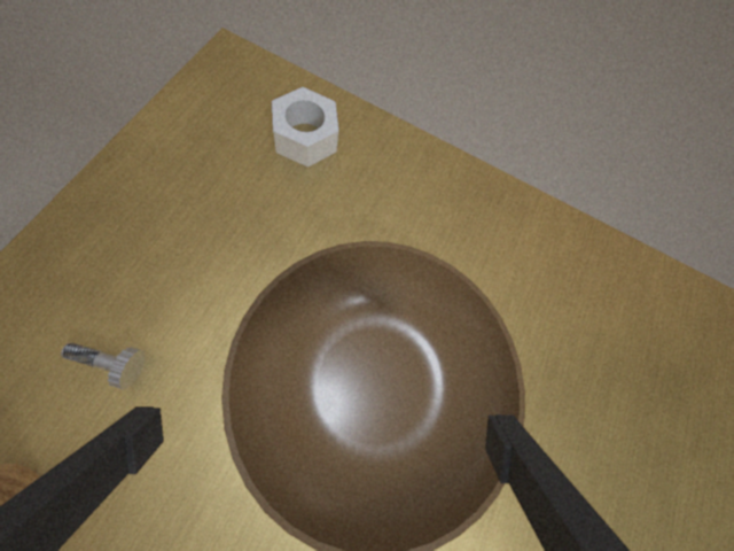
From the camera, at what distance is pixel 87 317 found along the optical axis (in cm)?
19.5

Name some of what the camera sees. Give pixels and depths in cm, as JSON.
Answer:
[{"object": "nut", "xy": [309, 114], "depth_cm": 24.6}, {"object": "bolt", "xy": [117, 366], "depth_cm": 17.3}, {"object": "bowl", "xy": [369, 398], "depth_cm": 19.8}]

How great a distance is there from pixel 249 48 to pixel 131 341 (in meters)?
0.211

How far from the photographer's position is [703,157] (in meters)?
1.480

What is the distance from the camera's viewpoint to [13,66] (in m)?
1.185

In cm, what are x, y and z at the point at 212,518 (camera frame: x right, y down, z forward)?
(-7.1, 11.1, 17.5)

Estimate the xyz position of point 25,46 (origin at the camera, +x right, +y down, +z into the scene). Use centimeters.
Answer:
(-108.9, -73.0, 121.5)

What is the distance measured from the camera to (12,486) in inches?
6.05

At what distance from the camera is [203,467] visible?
0.593 feet

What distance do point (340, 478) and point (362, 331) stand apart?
72mm

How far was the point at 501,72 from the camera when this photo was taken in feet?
4.848

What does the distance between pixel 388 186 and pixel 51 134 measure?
134.2cm

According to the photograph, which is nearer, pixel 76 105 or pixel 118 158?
pixel 118 158

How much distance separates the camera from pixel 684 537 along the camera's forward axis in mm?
201

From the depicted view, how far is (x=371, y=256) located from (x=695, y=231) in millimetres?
1644

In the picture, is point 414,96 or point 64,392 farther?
point 414,96

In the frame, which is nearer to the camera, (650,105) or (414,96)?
(414,96)

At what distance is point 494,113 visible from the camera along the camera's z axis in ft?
4.604
